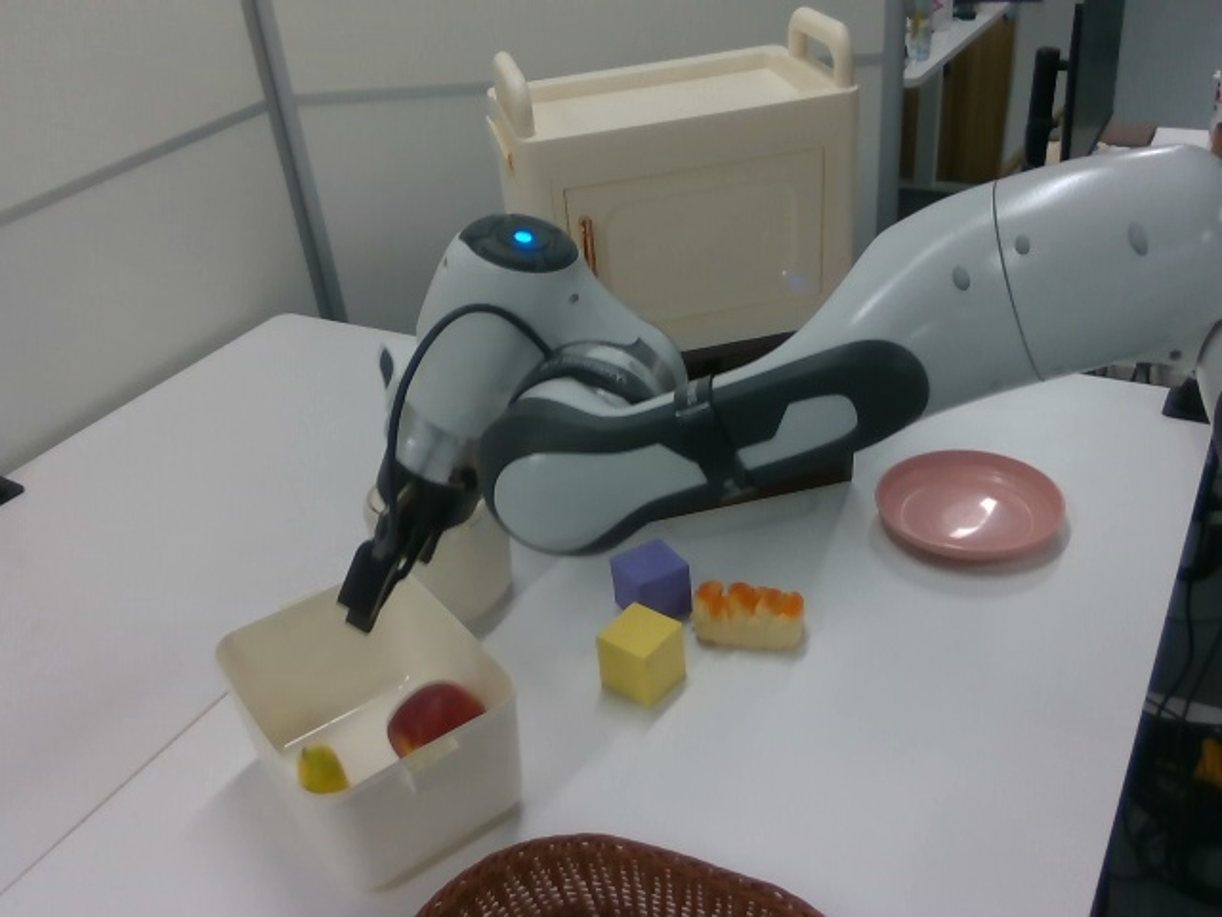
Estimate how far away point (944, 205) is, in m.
0.61
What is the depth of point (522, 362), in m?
0.71
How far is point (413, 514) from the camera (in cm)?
80.7
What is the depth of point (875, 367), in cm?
57.9
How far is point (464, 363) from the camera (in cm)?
70.7
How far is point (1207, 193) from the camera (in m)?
0.55
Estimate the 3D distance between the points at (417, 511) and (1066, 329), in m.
0.44
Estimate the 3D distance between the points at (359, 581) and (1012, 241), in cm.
48.4
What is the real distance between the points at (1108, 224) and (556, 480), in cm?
30.4
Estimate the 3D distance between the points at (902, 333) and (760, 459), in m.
0.10
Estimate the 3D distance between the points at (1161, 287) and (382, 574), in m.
0.51
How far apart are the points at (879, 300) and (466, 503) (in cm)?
34.4
